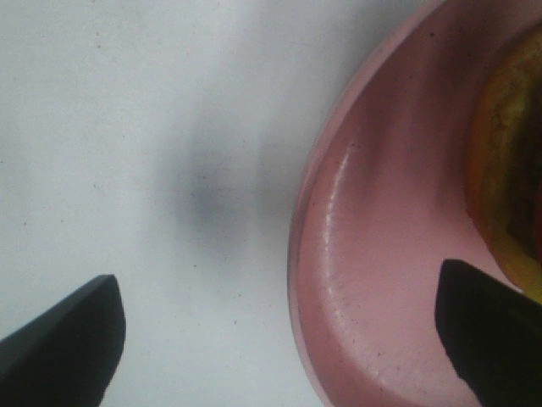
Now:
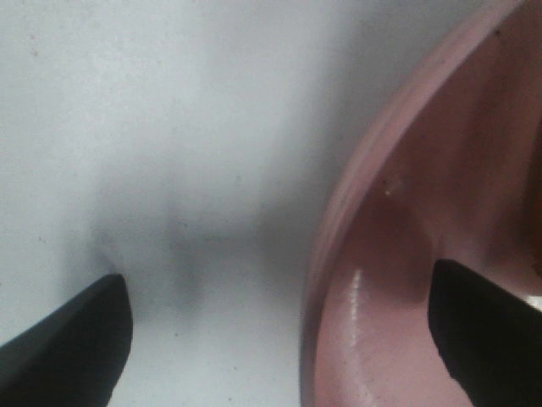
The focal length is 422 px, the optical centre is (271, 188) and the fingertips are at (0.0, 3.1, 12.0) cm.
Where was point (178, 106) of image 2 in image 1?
[200, 86]
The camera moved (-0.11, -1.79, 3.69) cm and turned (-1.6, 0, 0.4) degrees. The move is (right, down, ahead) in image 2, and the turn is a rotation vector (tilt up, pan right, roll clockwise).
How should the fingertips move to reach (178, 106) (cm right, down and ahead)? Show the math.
Same point in image 1: (200, 86)
Lens distortion: small
With the camera's turn undone = (200, 86) rotated by (1.6, 0, -0.4) degrees = (199, 74)
Parallax in y = 74 - 106 = -32 px
Pixels from centre = 74 - 188 = -114 px
Depth = (focal length * move down - pixels from centre * move ahead) / parallax = (422 * (-1.79) - (-114) * 3.69) / (-32) = (-755.38 - (-420.66)) / (-32) = -334.72 / (-32) = 10.5 cm
Right of the camera = (x - centre x) * depth / focal length = (178 - 271) * 10.5 / 422 = -2.3 cm
Down from the camera = (y - centre y) * depth / focal length = (106 - 188) * 10.5 / 422 = -2.0 cm
From the fingertips = (right, down, depth) - fingertips = (-2.3, -2.0, 10.5) - (0.0, 3.1, 12.0) = (-2.3, -5.1, -1.5) cm
Between the fingers? no
